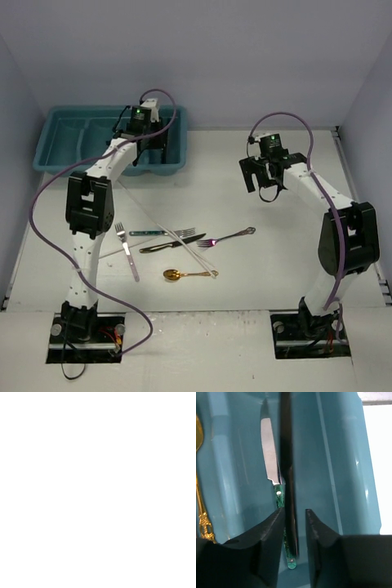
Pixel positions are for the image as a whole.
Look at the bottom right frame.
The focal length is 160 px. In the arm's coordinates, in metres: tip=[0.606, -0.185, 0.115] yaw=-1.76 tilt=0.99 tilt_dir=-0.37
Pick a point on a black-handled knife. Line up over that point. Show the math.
Black-handled knife: pixel (291, 528)
Spot straight below the gripper: (282, 510)
Error right in the picture ~ 0.011 m
Error up in the picture ~ -0.025 m
Picture right, in the arm's axes = (cos(yaw), sin(yaw)) = (cos(-1.76), sin(-1.76)) = (-0.188, -0.982)
Picture up, in the arm's axes = (-sin(yaw), cos(yaw)) = (0.982, -0.188)
Move = error right * picture right + error up * picture up = 0.011 * (-0.188, -0.982) + (-0.025) * (0.982, -0.188) = (-0.027, -0.006) m
Target = tip + move = (0.606, -0.185) + (-0.027, -0.006) = (0.579, -0.191) m
Length of the move = sqrt((-0.027)**2 + (-0.006)**2) = 0.028 m
Lined up to begin with (within 0.02 m)? 0.028 >= 0.02, so no
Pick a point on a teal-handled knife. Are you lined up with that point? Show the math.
Teal-handled knife: pixel (270, 449)
Spot straight below the gripper: (282, 510)
Error right in the picture ~ -0.019 m
Error up in the picture ~ 0.079 m
Picture right, in the arm's axes = (cos(yaw), sin(yaw)) = (cos(-1.76), sin(-1.76)) = (-0.188, -0.982)
Picture up, in the arm's axes = (-sin(yaw), cos(yaw)) = (0.982, -0.188)
Move = error right * picture right + error up * picture up = -0.019 * (-0.188, -0.982) + 0.079 * (0.982, -0.188) = (0.081, 0.004) m
Target = tip + move = (0.606, -0.185) + (0.081, 0.004) = (0.687, -0.181) m
Length of the move = sqrt(0.081**2 + 0.004**2) = 0.081 m
Lined up (within 0.02 m)? 0.081 >= 0.02, so no
